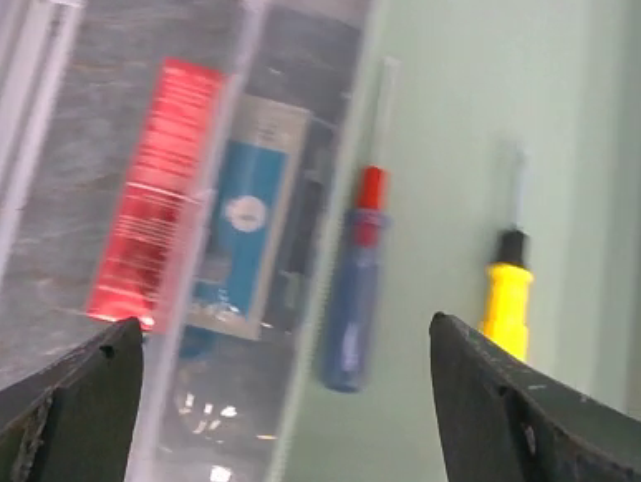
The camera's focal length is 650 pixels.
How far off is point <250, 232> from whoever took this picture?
From the viewpoint of this photo, point <250, 232> is 0.492 meters away.
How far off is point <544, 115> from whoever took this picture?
From the viewpoint of this photo, point <544, 115> is 0.342 meters away.
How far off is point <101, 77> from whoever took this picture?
From the viewpoint of this photo, point <101, 77> is 0.531 meters away.
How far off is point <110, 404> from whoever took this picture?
From the viewpoint of this photo, point <110, 404> is 0.120 meters away.
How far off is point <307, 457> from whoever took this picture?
From the viewpoint of this photo, point <307, 457> is 0.283 meters away.
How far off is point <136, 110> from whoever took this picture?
From the viewpoint of this photo, point <136, 110> is 0.528 meters away.
